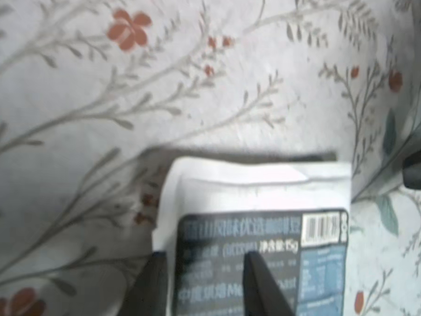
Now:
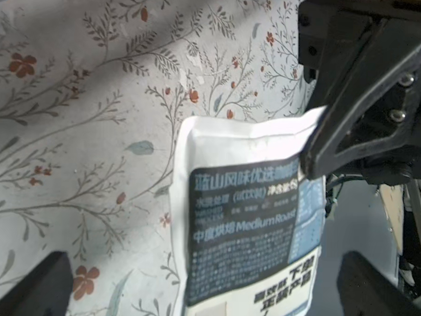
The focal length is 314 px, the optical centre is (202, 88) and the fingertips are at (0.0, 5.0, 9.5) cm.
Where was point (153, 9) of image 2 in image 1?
out of view
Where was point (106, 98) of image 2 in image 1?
[256, 85]
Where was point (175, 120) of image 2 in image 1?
[363, 122]
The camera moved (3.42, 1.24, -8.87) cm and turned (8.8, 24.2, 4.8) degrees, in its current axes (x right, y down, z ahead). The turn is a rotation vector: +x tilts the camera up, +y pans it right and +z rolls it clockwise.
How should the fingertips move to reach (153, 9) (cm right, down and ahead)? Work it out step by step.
Same point in image 1: out of view, so can't triangulate
Depth by eye ≈ 26.0 cm
Right of the camera ≈ -4.0 cm
Down from the camera ≈ -6.1 cm
Offset = (right, down, depth) − fingertips = (-4.0, -6.1, 26.0) − (0.0, 5.0, 9.5) = (-4.0, -11.1, 16.5) cm
Between the fingers? no
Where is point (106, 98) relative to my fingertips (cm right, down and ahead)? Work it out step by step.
Same point in image 1: (256, 85)
Lens distortion: small
Corrected for the turn = (256, 85) rotated by (-8.8, -24.2, -4.8) degrees = (123, 136)
Parallax in y = 136 − 98 = 38 px
Pixels from centre = 136 − 88 = 48 px
Depth = (focal length × move down − pixels from centre × move ahead) ÷ parallax = (314 × 1.24 − 48 × (-8.87)) ÷ 38 = (389.36 − (-425.76)) ÷ 38 = 815.12 ÷ 38 = 21.5 cm
Right of the camera = (x − centre x) × depth ÷ focal length = (106 − 202) × 21.5 ÷ 314 = -6.6 cm
Down from the camera = (y − centre y) × depth ÷ focal length = (98 − 88) × 21.5 ÷ 314 = 0.7 cm
Offset = (right, down, depth) − fingertips = (-6.6, 0.7, 21.5) − (0.0, 5.0, 9.5) = (-6.6, -4.3, 12.0) cm
Between the fingers? no
